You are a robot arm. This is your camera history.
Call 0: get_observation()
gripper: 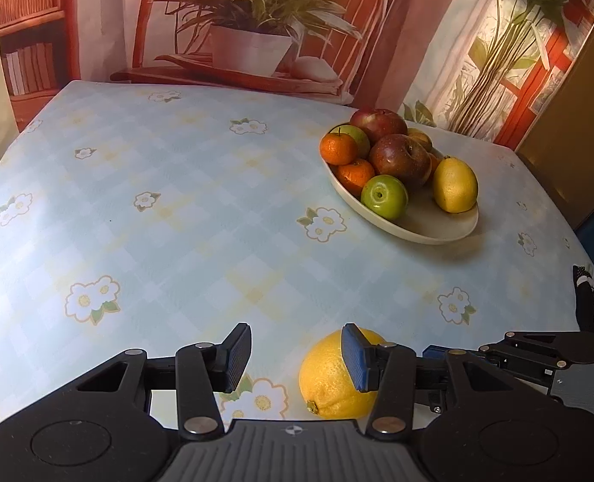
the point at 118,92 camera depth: 37.6 centimeters.
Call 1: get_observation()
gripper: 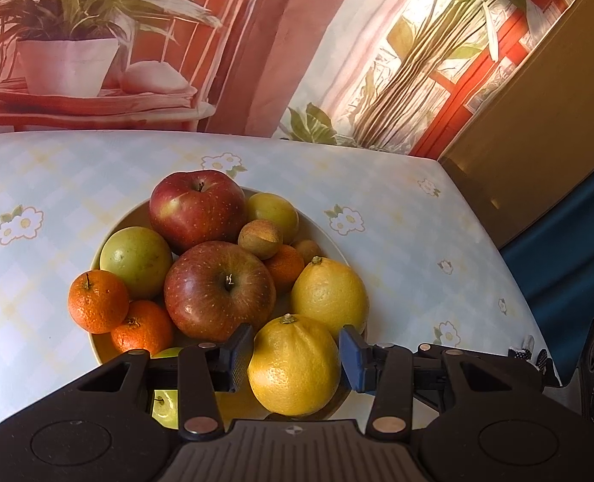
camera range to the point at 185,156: 29.9 centimeters.
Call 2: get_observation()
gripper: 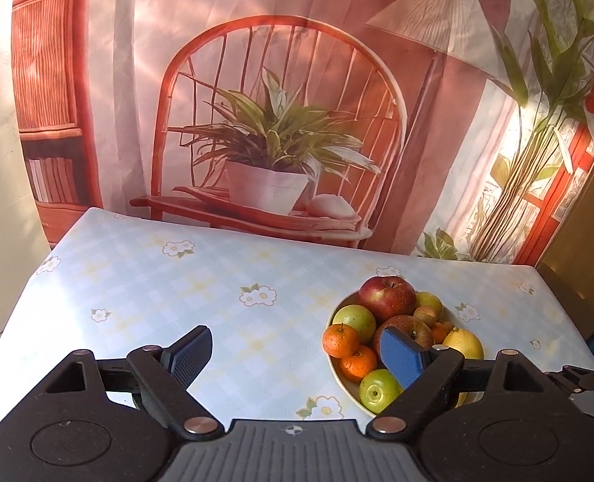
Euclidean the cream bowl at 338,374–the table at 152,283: 24.9 centimeters.
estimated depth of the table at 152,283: 37.1 centimeters.
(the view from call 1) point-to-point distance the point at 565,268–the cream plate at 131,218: 82.3 centimeters.
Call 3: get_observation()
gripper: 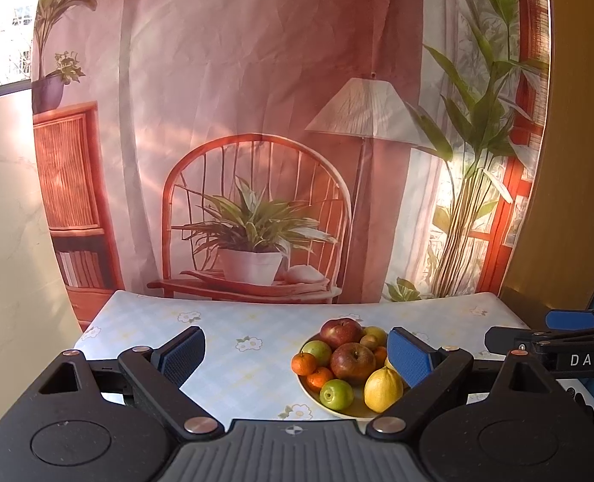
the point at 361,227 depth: 70.2 centimeters.
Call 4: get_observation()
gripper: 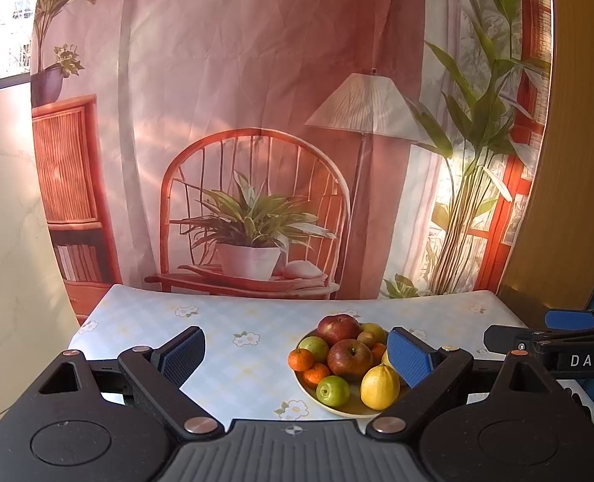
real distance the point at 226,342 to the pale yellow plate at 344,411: 23.1 centimeters.
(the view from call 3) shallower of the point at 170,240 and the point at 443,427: The point at 443,427.
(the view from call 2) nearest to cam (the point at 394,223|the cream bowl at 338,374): The cream bowl at 338,374.
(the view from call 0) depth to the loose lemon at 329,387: 15.6 centimeters.
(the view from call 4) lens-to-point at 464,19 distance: 49.4 centimeters.
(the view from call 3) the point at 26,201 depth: 68.3 centimeters.
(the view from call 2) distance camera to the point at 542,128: 46.7 centimeters.
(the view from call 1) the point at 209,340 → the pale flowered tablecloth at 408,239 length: 26.6 centimeters.
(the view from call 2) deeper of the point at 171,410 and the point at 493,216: The point at 493,216.
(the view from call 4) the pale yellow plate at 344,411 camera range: 38.4 centimeters.
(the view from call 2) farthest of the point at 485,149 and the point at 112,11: The point at 485,149.
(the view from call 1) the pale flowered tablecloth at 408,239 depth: 35.7 centimeters.
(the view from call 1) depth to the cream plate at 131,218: 20.5 centimeters.
